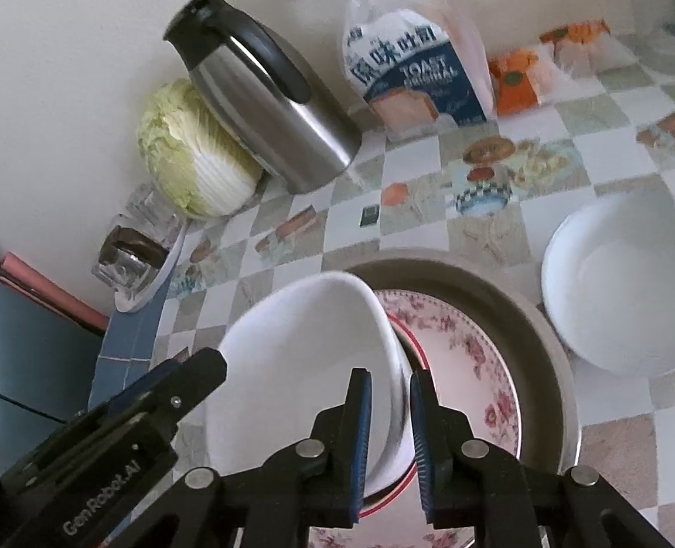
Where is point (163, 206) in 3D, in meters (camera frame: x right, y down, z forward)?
(-0.338, -0.129, 0.631)

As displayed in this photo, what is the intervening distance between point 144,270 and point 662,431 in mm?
722

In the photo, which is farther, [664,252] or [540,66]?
[540,66]

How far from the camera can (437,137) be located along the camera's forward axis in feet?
1.19

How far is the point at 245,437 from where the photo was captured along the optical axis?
0.531 ft

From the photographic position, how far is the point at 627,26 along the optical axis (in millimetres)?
276

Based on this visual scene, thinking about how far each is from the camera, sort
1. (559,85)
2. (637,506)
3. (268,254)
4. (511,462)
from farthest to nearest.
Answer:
(268,254) → (559,85) → (637,506) → (511,462)

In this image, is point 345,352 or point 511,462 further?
point 345,352

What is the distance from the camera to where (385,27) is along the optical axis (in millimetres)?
272

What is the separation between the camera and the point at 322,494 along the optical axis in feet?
0.22

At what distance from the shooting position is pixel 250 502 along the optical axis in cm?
6.6

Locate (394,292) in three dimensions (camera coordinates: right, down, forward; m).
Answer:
(0.036, 0.012, 0.228)

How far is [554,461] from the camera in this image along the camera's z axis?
0.13m

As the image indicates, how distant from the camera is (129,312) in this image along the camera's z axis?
625 millimetres

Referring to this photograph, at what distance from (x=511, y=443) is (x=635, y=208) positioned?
16.0 centimetres

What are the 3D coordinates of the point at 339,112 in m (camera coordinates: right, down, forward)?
(-0.002, -0.198, 0.409)

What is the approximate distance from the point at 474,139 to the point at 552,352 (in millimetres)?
252

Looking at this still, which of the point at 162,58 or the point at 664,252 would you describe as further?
the point at 162,58

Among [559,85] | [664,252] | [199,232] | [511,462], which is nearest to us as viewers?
[511,462]

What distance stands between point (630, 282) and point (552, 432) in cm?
11.3

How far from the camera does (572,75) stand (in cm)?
28.9

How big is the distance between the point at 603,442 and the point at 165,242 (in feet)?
2.27

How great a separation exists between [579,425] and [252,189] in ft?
1.59
